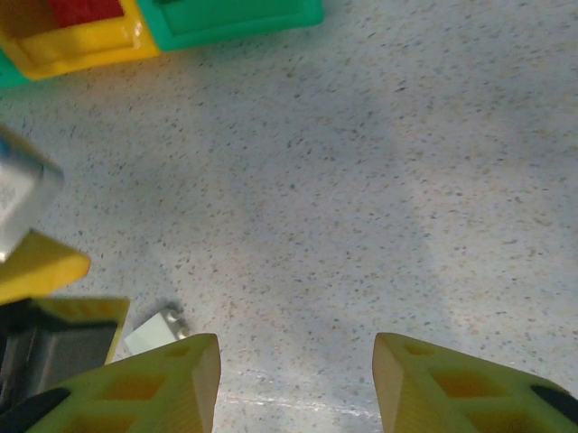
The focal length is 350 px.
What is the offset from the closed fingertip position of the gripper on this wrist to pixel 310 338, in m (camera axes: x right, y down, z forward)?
(0.013, 0.050, 0.160)

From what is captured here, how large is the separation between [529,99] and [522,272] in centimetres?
11.2

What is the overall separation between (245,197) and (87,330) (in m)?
0.145

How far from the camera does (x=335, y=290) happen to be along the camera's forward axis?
25.0 centimetres

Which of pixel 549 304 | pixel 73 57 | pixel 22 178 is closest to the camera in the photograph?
pixel 22 178

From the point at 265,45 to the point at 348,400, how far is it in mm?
268

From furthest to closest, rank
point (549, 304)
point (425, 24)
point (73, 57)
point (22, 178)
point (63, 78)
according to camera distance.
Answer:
point (63, 78) → point (73, 57) → point (425, 24) → point (549, 304) → point (22, 178)

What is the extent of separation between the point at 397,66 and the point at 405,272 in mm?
144

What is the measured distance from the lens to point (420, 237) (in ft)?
0.782

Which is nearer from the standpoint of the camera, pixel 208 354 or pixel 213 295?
pixel 208 354

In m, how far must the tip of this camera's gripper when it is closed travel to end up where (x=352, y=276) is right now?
0.160

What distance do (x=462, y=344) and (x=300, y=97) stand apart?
8.05 inches

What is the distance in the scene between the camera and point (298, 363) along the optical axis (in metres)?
0.254

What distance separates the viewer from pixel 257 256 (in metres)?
0.264

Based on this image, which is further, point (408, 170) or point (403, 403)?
point (408, 170)

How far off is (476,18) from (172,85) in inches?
8.99

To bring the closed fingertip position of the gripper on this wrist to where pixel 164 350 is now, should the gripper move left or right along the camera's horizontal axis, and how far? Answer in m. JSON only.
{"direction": "left", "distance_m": 0.030}

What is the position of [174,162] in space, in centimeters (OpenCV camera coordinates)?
(-9.3, -4.6, 28.3)

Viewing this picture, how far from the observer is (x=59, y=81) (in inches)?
12.34

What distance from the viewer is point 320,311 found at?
0.826 feet

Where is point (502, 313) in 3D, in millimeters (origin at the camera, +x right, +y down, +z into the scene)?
(136, 60, 225)

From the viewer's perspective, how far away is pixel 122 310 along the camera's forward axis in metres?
0.184

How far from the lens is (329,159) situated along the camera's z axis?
25.5 cm

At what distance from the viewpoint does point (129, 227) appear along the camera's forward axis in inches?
11.43

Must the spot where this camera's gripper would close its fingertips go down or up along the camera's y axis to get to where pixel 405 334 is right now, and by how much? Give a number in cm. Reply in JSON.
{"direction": "down", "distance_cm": 4.3}

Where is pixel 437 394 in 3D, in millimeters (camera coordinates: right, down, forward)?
(25, 30, 60)

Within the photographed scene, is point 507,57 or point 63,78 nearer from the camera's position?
point 507,57
